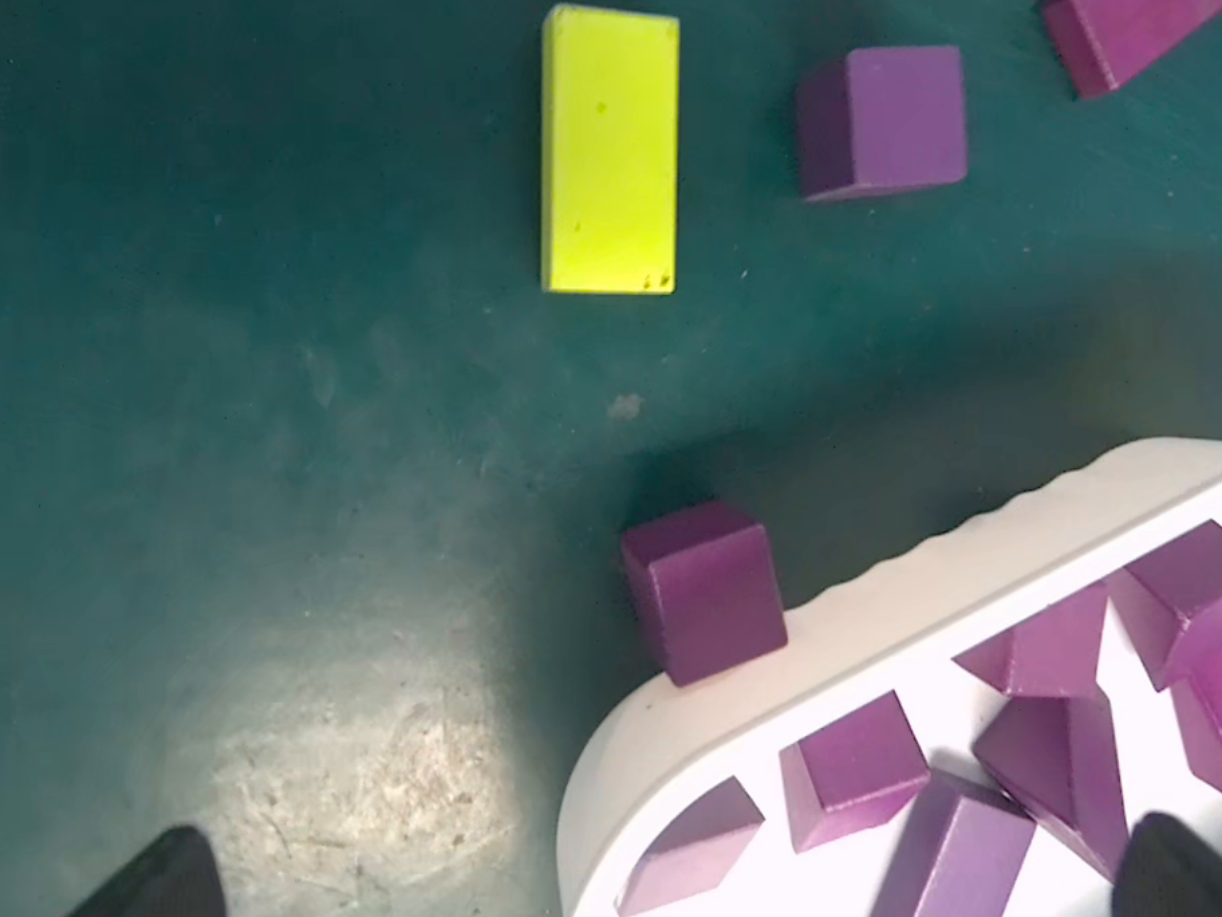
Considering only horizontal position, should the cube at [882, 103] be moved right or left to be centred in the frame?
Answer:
left
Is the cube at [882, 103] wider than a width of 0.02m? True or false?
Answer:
true
